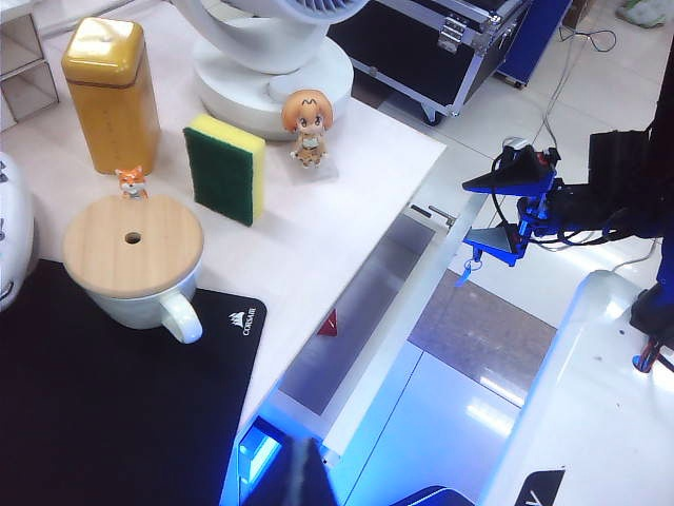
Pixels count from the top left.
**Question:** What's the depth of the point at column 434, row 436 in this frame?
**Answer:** 45.4 in.

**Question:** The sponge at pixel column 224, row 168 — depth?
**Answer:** 18.4 in.

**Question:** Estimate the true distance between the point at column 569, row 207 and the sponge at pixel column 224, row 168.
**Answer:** 15.1 in.

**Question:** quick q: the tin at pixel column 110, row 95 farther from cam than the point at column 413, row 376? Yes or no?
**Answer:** No.

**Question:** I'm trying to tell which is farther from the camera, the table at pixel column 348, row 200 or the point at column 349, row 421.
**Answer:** The table at pixel column 348, row 200.

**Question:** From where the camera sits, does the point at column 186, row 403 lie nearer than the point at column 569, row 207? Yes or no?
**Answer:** Yes.

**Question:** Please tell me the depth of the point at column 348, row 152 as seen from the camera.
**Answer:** 24.3 in.

